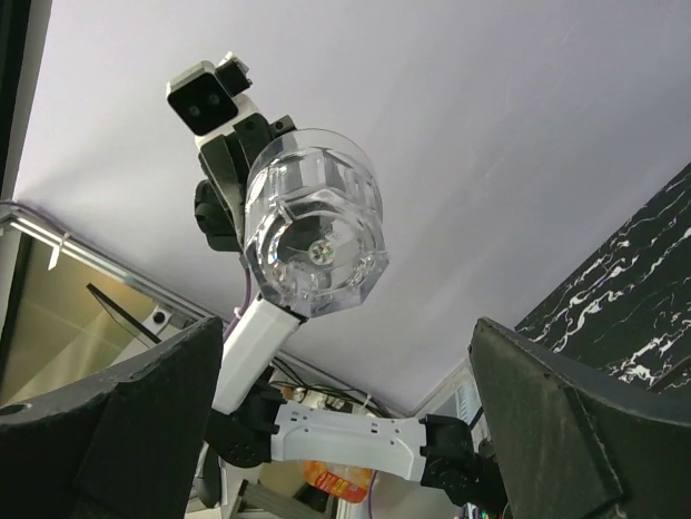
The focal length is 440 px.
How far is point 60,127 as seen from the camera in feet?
2.498

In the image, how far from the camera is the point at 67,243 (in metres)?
0.862

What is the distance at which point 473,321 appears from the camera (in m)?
0.831

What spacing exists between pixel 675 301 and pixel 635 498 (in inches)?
22.51

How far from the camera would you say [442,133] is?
0.670m

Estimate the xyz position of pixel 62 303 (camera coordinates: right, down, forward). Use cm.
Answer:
(-209.3, 32.5, 320.5)

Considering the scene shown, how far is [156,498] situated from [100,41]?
0.779 metres

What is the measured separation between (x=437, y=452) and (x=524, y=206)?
1.345 ft

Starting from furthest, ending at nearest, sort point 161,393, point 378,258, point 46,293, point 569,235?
point 46,293 → point 569,235 → point 378,258 → point 161,393

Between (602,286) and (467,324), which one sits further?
(467,324)

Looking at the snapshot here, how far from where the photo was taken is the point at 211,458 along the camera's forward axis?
0.658 metres

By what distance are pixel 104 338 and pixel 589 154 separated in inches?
140.54

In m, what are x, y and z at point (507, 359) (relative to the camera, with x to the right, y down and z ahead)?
(0.042, 0.026, 0.112)

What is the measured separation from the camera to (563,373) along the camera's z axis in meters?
0.090

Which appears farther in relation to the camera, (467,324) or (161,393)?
(467,324)

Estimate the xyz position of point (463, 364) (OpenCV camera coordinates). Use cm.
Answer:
(23.8, 21.2, 87.3)

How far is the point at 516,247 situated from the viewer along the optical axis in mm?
744

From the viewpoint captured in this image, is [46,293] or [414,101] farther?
[46,293]

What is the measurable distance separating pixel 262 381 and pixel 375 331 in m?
0.351

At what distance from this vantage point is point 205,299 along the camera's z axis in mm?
902

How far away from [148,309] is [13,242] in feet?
8.290

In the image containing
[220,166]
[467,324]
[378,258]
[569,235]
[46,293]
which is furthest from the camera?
[46,293]

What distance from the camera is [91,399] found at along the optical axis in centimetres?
7.8
